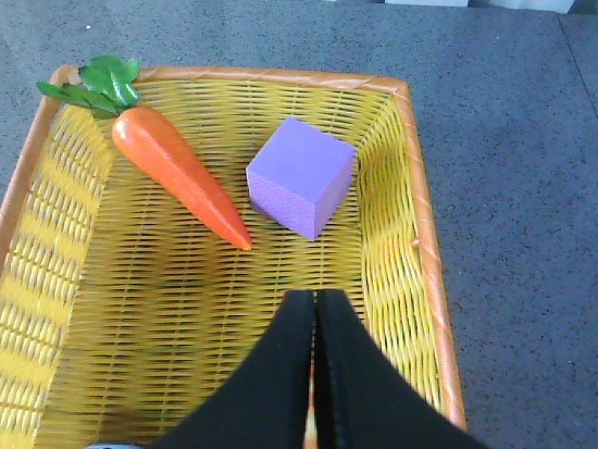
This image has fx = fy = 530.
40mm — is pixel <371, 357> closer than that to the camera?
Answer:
no
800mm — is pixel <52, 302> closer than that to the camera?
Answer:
yes
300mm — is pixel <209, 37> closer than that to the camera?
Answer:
no
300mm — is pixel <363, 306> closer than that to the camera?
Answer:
no
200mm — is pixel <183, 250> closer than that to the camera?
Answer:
no
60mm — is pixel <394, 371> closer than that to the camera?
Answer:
no
